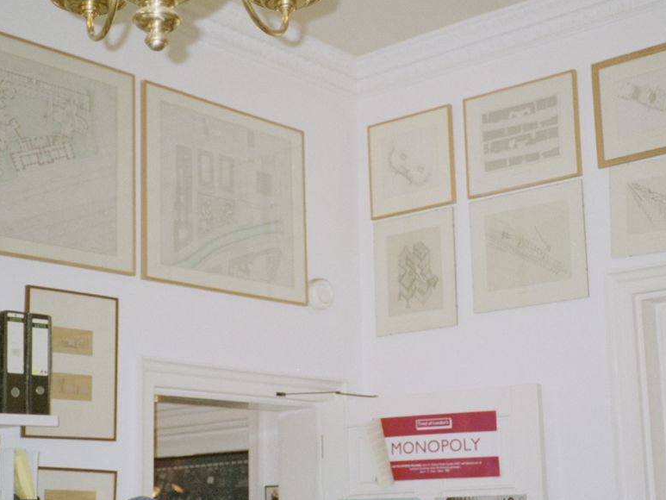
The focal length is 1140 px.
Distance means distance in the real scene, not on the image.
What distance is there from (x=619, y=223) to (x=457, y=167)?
858 mm

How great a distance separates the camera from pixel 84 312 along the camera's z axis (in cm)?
418

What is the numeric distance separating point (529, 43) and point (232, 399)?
2005 millimetres

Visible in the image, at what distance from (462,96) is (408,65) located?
34 centimetres

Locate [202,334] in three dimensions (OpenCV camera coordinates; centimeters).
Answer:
(-53, 34, 461)

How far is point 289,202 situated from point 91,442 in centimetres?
151

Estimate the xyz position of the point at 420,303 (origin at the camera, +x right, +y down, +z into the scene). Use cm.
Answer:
(39, 24, 513)

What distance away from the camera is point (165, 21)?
215cm

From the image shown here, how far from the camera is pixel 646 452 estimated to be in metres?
4.36

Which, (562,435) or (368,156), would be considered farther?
(368,156)

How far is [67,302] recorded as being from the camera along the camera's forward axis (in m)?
4.13

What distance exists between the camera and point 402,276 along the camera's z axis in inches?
205

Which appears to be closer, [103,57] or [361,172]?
[103,57]

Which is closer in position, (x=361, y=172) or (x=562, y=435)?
(x=562, y=435)

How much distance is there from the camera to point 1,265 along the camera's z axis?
3974mm

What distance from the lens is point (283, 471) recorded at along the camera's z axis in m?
5.27

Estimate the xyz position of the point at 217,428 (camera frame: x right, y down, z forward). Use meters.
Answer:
(-0.66, 1.03, 6.51)

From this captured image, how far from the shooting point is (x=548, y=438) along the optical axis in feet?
15.2

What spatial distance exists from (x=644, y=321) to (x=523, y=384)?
57cm

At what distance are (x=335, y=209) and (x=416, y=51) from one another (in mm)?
827

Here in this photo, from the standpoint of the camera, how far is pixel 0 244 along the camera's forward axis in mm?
3982
